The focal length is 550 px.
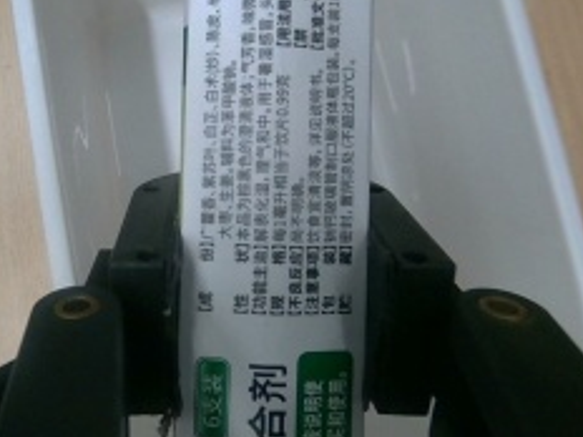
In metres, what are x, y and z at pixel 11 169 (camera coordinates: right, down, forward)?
(-0.160, -0.028, 0.291)

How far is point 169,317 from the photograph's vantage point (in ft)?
0.252

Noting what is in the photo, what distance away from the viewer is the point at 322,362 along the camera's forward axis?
87 mm

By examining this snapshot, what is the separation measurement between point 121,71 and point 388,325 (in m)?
0.270

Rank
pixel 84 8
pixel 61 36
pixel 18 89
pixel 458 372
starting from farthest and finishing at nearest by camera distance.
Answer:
pixel 18 89
pixel 84 8
pixel 61 36
pixel 458 372

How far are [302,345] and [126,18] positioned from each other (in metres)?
0.277

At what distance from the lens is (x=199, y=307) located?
0.084 m

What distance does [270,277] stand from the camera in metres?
0.086

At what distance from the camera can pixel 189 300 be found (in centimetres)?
8.4

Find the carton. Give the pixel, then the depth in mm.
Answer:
[272,146], 86 mm

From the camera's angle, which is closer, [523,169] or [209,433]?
[209,433]

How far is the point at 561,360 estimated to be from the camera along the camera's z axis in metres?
0.068

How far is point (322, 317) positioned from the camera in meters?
0.087

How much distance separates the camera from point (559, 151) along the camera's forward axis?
0.674 ft

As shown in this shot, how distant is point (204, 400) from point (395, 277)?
34 mm

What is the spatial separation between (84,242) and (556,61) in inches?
12.10

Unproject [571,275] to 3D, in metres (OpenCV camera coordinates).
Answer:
(0.095, 0.019, 0.206)

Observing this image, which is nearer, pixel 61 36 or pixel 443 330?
pixel 443 330
